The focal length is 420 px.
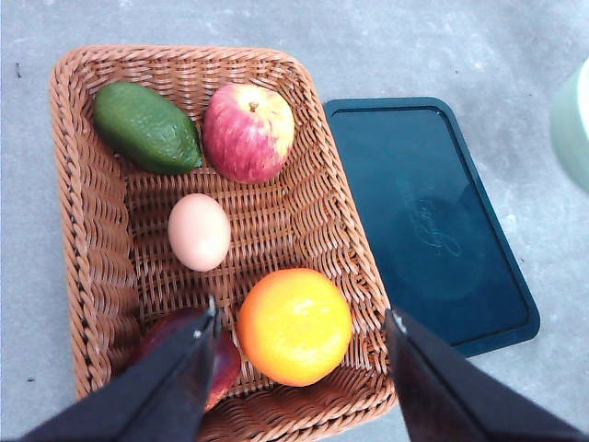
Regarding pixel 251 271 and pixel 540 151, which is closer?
pixel 251 271

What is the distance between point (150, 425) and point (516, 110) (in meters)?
0.561

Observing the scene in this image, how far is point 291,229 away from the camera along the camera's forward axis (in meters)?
0.360

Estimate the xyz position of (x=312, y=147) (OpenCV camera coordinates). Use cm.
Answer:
(0.5, -6.0, 34.6)

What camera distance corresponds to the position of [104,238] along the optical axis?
279 mm

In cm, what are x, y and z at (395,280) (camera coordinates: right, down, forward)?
(8.0, 5.4, 37.8)

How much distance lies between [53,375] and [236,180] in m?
0.183

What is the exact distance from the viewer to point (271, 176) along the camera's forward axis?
338mm

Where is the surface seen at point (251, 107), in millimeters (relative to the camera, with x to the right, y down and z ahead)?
(-40, -84, 310)

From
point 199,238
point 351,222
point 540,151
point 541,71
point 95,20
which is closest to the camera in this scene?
point 199,238

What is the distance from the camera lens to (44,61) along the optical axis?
36.3cm

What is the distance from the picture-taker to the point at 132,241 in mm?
313

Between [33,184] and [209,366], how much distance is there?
283 millimetres

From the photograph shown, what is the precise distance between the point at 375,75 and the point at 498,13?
0.263 m

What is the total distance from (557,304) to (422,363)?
0.404 m

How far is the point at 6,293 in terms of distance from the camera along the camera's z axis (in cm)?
28.7

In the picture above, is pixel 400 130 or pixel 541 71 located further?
pixel 541 71

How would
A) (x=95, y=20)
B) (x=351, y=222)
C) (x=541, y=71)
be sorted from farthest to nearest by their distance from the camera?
(x=541, y=71) > (x=95, y=20) > (x=351, y=222)

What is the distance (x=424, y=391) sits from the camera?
3.76 inches

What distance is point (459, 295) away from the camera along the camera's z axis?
0.391 meters

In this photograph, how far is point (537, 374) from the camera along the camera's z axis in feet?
1.266

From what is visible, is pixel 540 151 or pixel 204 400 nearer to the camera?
pixel 204 400

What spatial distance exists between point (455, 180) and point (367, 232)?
0.419 ft
